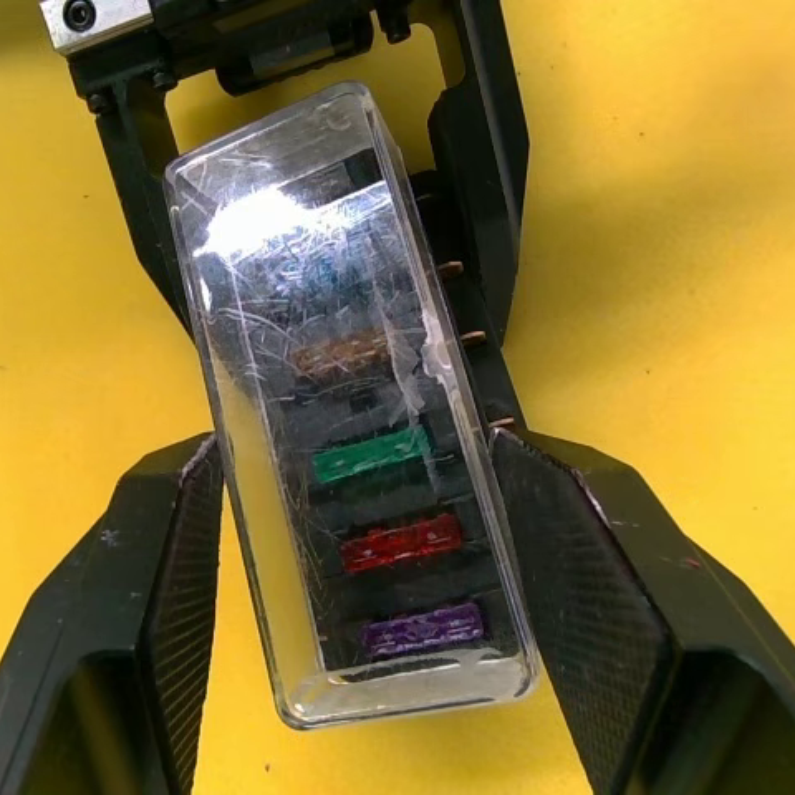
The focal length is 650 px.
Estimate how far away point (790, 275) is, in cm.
12.2
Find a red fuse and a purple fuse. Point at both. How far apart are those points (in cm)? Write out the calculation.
Red fuse: pixel (388, 545), depth ≈ 10.0 cm
Purple fuse: pixel (451, 625), depth ≈ 9.5 cm
Offset across the image ≈ 1.4 cm
Depth offset = 10.0 - 9.5 = 0.5 cm
Distance = sqrt(offset across the image^2 + depth offset^2) = sqrt(1.4^2 + 0.5^2) = 1.5 cm
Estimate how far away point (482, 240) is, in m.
0.118
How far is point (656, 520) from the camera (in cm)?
6.8
